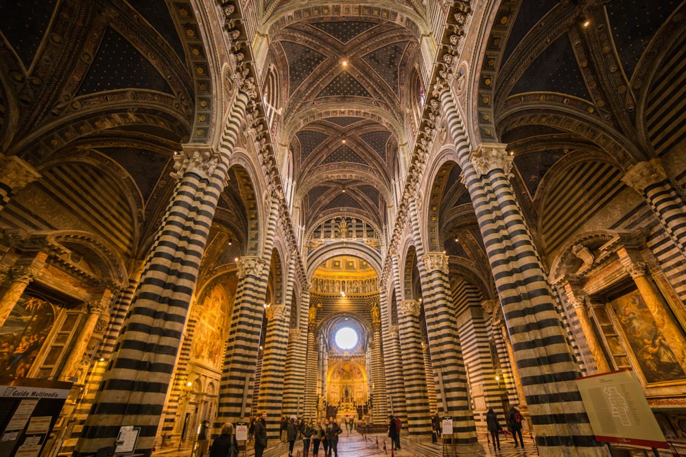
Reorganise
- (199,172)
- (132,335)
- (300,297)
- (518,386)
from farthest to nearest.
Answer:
(300,297), (518,386), (199,172), (132,335)

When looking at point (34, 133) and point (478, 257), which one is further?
point (478, 257)

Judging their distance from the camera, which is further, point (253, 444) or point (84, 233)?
point (253, 444)

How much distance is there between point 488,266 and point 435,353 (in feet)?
31.0

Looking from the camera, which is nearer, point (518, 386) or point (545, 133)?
point (545, 133)

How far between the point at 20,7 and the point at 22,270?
23.1ft

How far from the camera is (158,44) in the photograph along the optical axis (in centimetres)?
844

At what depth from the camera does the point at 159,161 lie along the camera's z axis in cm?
1281

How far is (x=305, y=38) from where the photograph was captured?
1570 cm

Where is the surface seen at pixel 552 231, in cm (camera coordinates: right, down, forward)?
(874, 11, 1324)

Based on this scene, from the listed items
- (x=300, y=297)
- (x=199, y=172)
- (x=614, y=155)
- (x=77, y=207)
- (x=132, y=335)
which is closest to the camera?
(x=132, y=335)

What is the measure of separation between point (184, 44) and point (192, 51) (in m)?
0.22

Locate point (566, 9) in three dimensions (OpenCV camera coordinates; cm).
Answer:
(574, -564, 816)

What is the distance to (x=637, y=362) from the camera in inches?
396

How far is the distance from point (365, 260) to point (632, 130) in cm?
1910

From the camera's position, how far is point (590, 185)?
1153 cm

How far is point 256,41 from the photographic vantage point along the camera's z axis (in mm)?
12211

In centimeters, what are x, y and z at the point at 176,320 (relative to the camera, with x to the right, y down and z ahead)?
(-333, 184, 636)

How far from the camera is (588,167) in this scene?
457 inches

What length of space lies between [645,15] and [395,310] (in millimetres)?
18074

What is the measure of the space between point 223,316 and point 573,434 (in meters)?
22.8

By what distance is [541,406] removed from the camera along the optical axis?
5.54 m

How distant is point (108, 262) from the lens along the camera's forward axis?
12570 mm
